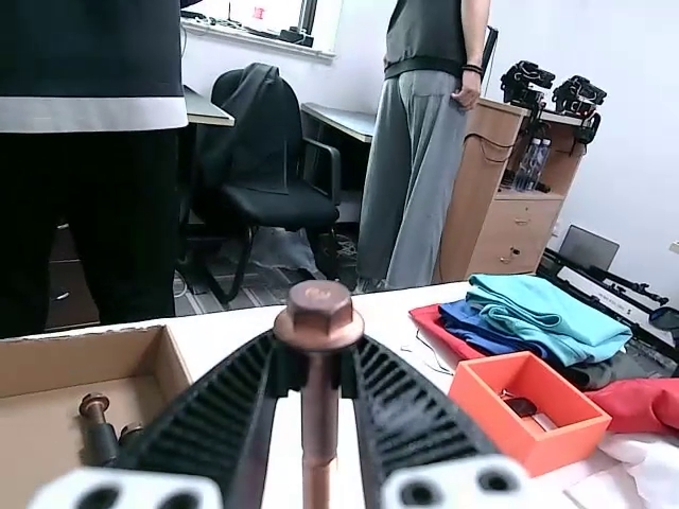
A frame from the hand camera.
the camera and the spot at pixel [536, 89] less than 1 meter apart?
no
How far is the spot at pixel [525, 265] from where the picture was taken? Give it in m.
~2.10 meters
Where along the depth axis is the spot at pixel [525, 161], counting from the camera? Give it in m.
~1.83 meters
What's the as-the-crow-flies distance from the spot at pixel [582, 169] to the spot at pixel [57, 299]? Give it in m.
~2.31 meters
